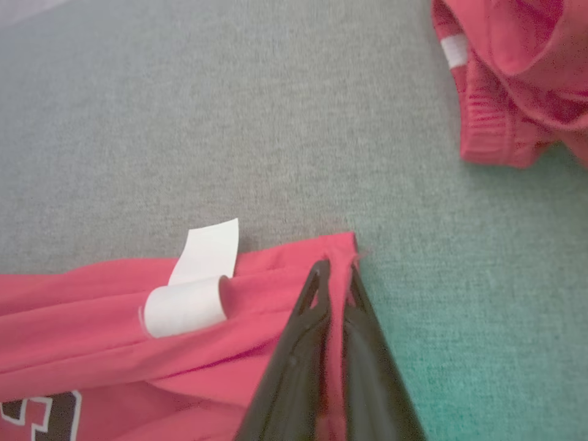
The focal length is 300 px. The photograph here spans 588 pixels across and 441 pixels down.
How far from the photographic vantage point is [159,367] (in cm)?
11.5

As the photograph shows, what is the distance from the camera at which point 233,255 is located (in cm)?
13.4

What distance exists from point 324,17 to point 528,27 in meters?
0.132

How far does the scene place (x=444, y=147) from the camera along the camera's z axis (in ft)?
0.447

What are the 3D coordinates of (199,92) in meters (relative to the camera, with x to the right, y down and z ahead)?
(-0.055, -0.075, 0.190)

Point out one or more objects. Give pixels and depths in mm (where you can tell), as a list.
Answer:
- small white fabric tag (196, 288)
- hem (59, 318): 136 mm

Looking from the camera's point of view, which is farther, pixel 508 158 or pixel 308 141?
pixel 308 141

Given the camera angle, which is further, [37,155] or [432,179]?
[37,155]

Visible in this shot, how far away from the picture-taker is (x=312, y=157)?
153 mm

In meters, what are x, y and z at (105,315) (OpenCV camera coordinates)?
(-0.079, 0.040, 0.132)

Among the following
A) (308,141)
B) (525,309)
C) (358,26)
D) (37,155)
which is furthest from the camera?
(37,155)

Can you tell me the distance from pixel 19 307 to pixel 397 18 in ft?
0.819

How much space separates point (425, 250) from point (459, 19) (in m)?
0.090

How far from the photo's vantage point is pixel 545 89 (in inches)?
3.47

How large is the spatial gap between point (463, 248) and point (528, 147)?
0.045 m

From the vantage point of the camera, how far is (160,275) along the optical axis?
5.62 inches

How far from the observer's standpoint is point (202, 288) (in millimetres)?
113

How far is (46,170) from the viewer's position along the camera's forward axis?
0.659 ft
